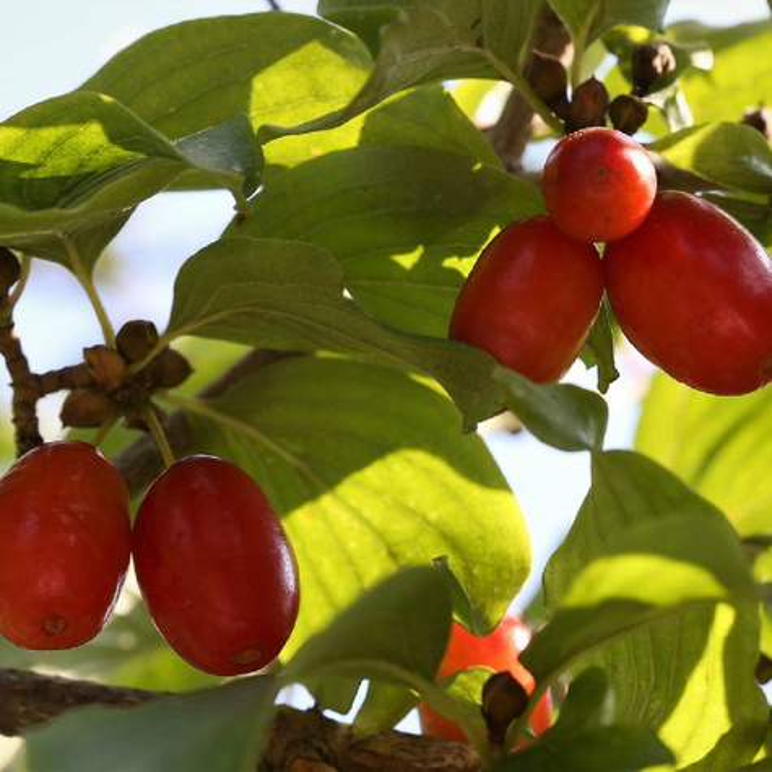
### To pick up the green leaf at (368, 481), how wide is it across?
Options: 28 mm | 56 mm | 14 mm | 113 mm
28 mm

### Actual length of the ripe cornelian cherry fruit at (215, 566), please.
17 mm

### What's the distance to the brown bud cluster at (124, 379) from the camera position?
Options: 421 mm | 106 mm | 211 mm
211 mm

